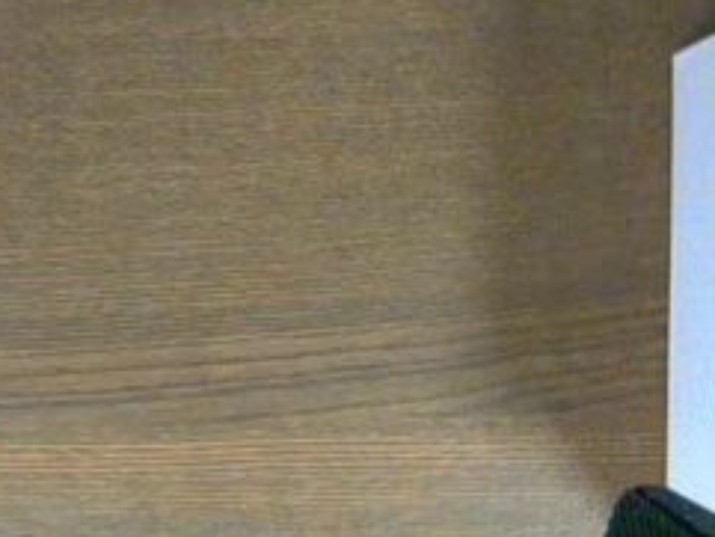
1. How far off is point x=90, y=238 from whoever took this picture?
Around 35.7 cm.
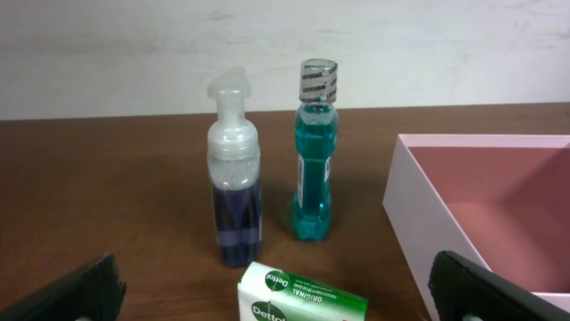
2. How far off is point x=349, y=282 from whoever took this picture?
Around 29.6 cm.
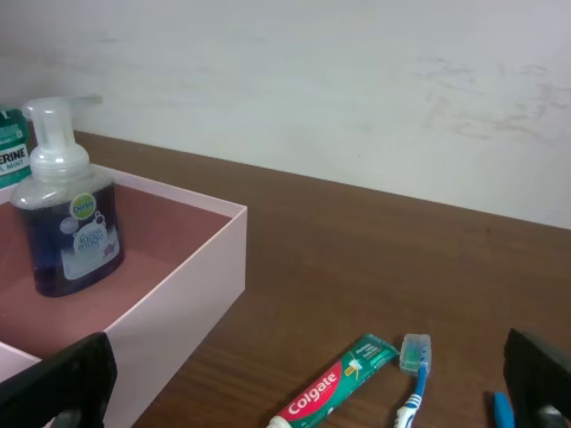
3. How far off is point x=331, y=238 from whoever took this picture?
Around 48.4 cm.
